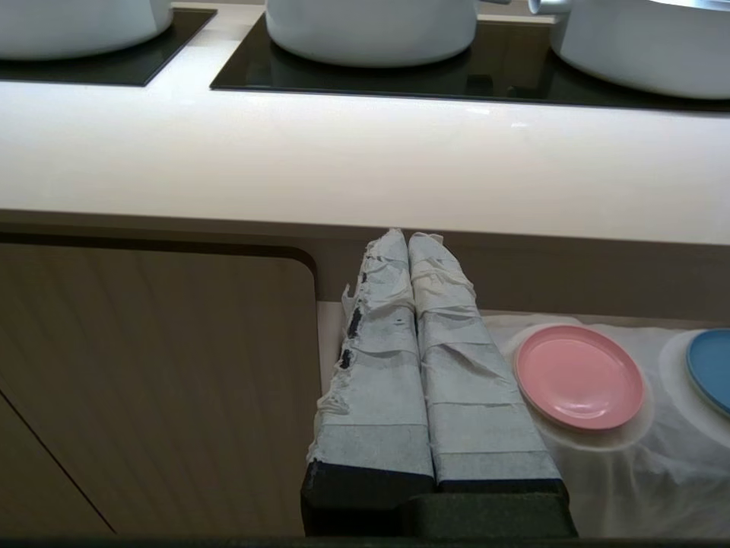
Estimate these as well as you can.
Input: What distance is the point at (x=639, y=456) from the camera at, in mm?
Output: 731 millimeters or so.
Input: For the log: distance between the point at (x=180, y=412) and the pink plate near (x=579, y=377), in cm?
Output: Roughly 61.3 centimeters in a straight line.
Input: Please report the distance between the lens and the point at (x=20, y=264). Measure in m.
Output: Somewhere near 0.468 meters.
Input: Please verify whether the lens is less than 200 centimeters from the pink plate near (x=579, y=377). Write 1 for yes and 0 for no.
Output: 1
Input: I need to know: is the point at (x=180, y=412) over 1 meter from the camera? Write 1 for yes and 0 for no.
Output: 0
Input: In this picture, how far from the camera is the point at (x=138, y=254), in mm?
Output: I'd estimate 450 millimeters.
